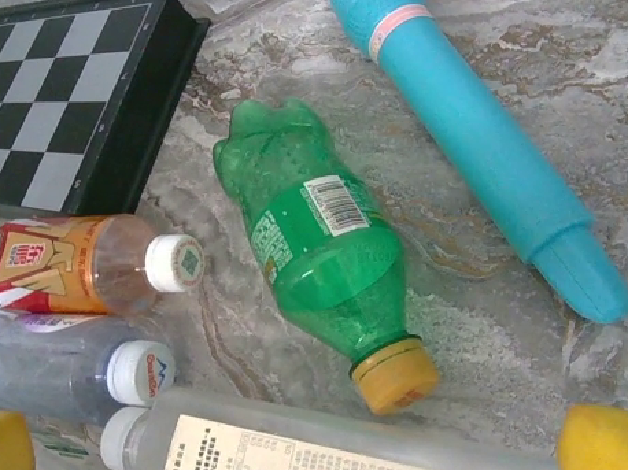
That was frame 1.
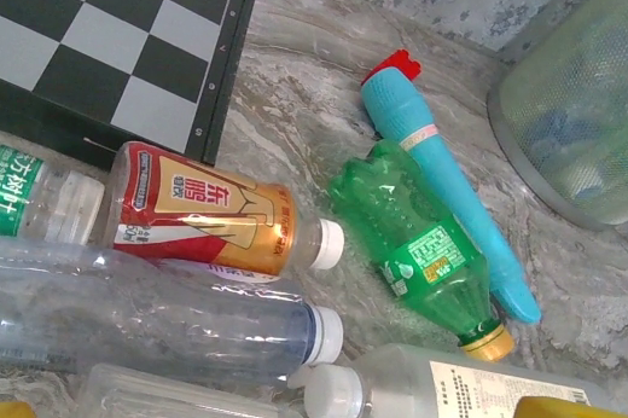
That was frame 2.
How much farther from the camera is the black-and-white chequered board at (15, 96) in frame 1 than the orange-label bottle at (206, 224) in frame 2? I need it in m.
0.177 m
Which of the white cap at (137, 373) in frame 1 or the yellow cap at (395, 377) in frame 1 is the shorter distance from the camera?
the yellow cap
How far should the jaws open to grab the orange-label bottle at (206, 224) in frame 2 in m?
approx. 0.048 m
